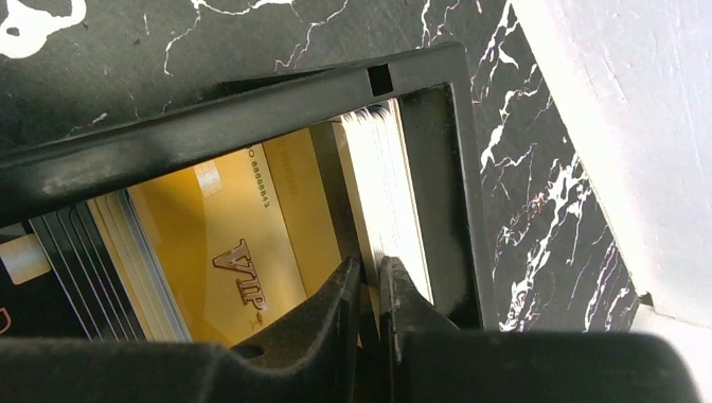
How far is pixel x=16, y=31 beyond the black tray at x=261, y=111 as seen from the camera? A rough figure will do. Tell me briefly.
The gap is 3cm.
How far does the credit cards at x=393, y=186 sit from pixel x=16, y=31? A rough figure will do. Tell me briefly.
~11cm
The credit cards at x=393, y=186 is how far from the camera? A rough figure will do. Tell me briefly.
I'd estimate 15cm.
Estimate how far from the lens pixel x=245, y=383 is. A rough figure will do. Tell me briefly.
4cm.
